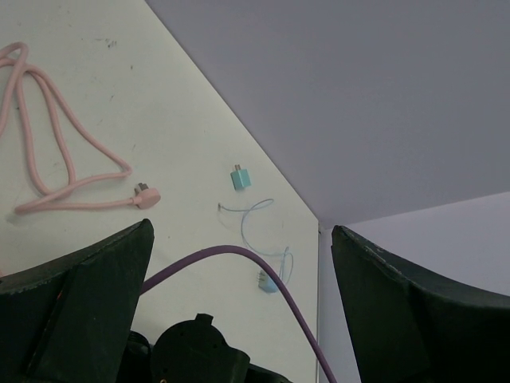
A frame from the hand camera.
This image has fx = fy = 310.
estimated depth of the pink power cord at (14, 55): 40 cm
